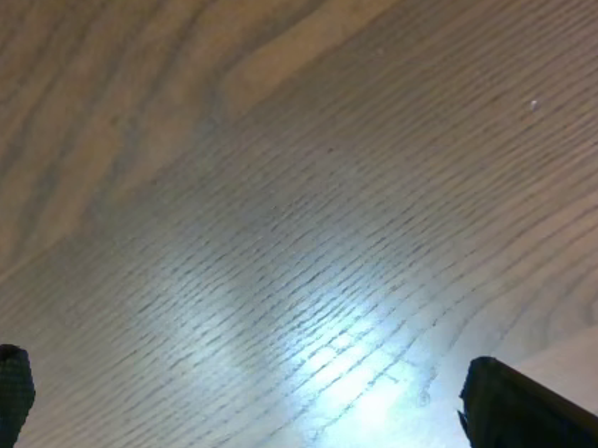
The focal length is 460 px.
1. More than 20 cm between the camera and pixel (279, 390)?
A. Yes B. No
A
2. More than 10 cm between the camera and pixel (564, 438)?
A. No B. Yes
A
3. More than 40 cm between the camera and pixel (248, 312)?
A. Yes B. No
B
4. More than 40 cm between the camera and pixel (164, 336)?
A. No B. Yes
A
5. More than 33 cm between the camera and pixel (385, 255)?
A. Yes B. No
B
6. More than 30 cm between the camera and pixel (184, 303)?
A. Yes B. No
B
